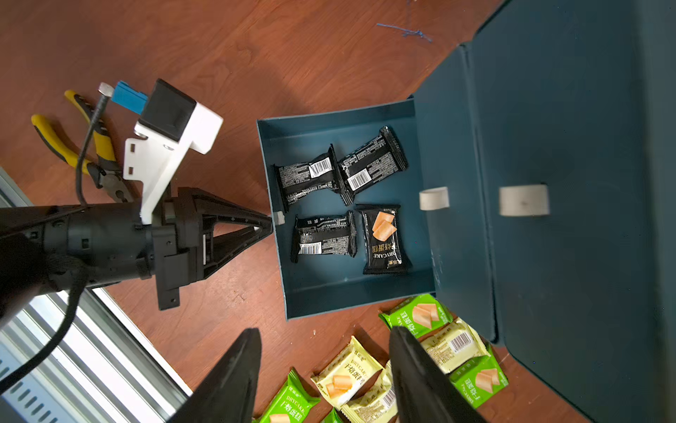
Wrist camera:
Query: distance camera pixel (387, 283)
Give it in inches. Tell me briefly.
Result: The distance from the camera to pixel (387, 283) is 10.9 inches.
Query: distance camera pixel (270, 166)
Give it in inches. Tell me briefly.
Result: The distance from the camera to pixel (270, 166) is 10.9 inches.
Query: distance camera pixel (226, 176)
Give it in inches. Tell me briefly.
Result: The distance from the camera to pixel (226, 176) is 11.3 inches.
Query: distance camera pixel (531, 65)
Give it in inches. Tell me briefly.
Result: The distance from the camera to pixel (531, 65) is 4.4 inches.
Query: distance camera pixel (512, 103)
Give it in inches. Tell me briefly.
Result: The distance from the camera to pixel (512, 103) is 4.9 inches.
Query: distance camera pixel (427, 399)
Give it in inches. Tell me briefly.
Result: The distance from the camera to pixel (427, 399) is 2.7 inches.
